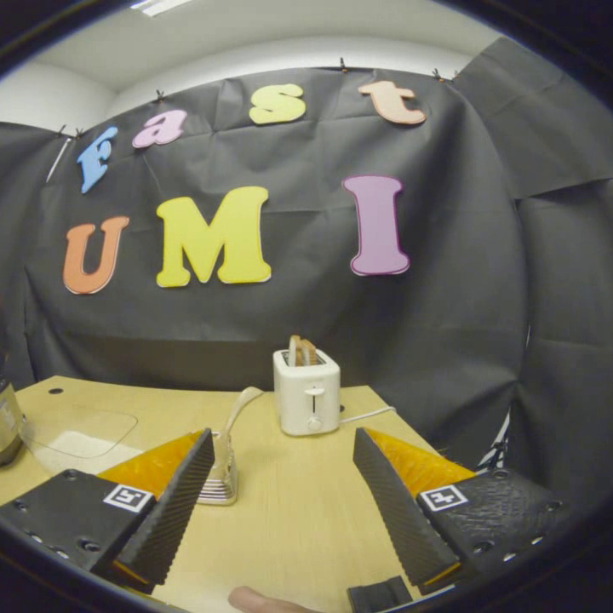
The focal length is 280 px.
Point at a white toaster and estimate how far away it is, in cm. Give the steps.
Location: (307, 384)
Endpoints: (274, 393), (339, 391)
Size in the image = √((339 − 274)² + (393 − 391)²) = 65 px
Actual size ≈ 12.5 cm
Depth = focal length × actual size ÷ size in the image = 280 × 12.5 ÷ 65 = 53.8 cm
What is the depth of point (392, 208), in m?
0.630
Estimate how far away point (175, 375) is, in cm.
80.4
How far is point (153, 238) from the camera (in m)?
0.773
